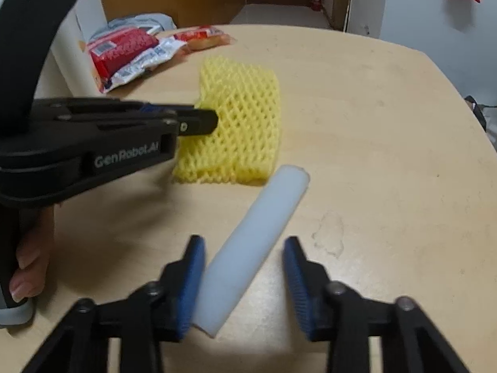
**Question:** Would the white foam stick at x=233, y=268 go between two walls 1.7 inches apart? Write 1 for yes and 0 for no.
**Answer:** 1

